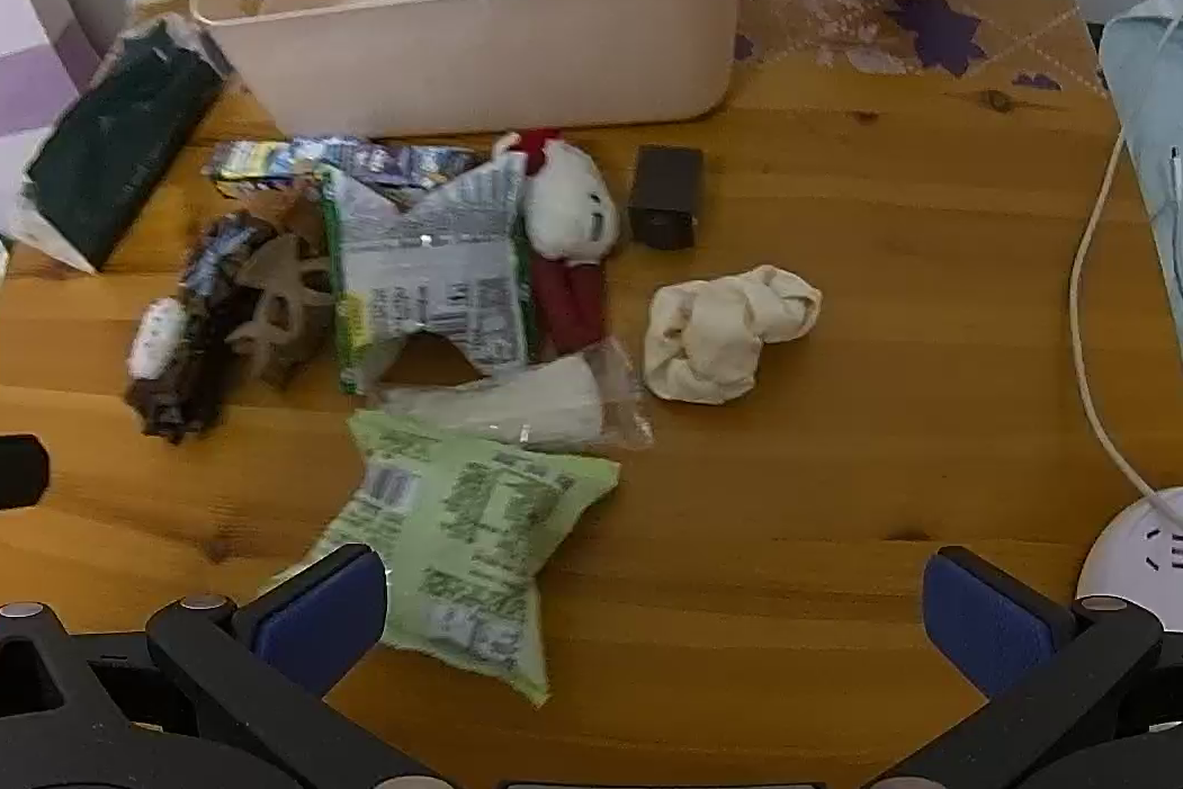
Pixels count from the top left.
Calculate the distance from the grey-and-green snack bag at pixel (437, 268) to the brown pouch at pixel (189, 324). Report lengths in cm. No need to be exact. ~15 centimeters.
Calculate the distance from the dark green bag at pixel (110, 155) to the black cube at pixel (668, 195). Report lengths in cm. No need to be exact. ~36 centimeters.
Calculate the distance from the wooden table at pixel (842, 471) to the green snack bag at pixel (459, 527). Report lengths in cm. No need to be exact. ~17 centimeters.
Calculate the distance from the cream cloth ball at pixel (729, 330) to the plush doll at pixel (566, 223). Report lengths in cm. No need to be exact. ~9 centimeters.
